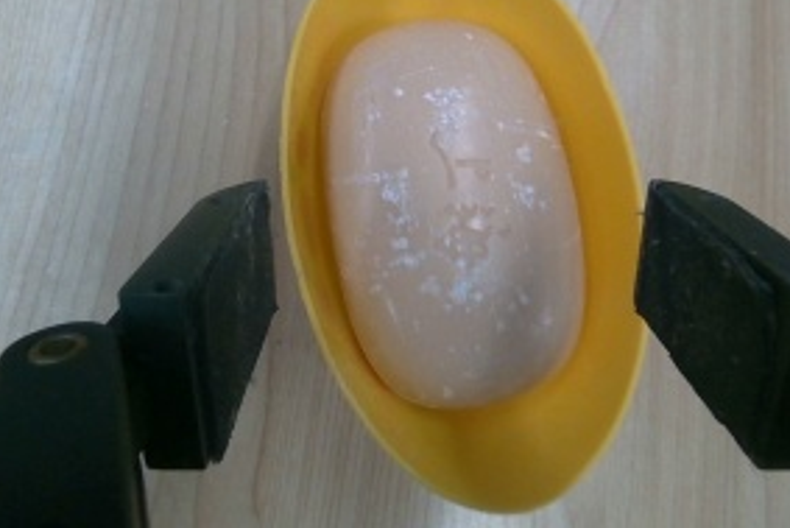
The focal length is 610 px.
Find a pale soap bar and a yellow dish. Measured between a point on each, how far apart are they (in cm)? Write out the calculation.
Pale soap bar: pixel (456, 241), depth ≈ 13.0 cm
Yellow dish: pixel (503, 453), depth ≈ 12.9 cm
Offset in the image plane ≈ 4.7 cm
Depth offset = 13.0 - 12.9 = 0.1 cm
Straight-line distance = √(offset in the image plane² + depth offset²) = √(4.7² + 0.1²) = 4.7 cm
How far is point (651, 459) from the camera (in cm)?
17.5
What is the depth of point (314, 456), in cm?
16.8
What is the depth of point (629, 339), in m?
0.130
